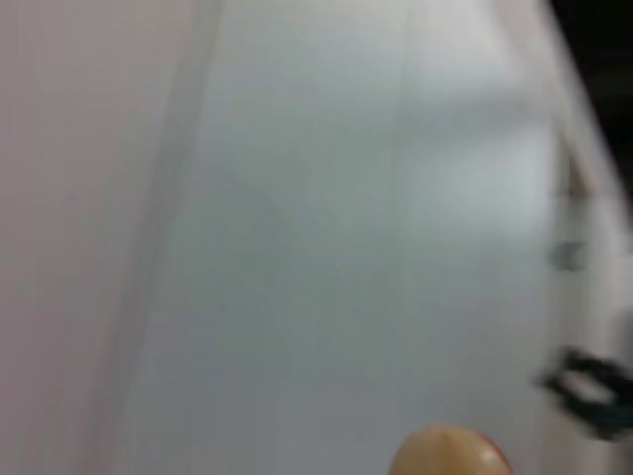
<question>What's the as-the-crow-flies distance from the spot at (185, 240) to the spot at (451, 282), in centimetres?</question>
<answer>38.7 cm</answer>
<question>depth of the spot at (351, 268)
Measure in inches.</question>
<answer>20.8 in</answer>
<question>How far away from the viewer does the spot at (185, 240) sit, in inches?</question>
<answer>15.1 in</answer>
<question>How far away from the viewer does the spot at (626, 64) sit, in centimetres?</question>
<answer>182.3 cm</answer>
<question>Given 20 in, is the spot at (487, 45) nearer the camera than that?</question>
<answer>nope</answer>
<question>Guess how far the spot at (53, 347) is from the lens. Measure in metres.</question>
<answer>0.314 m</answer>
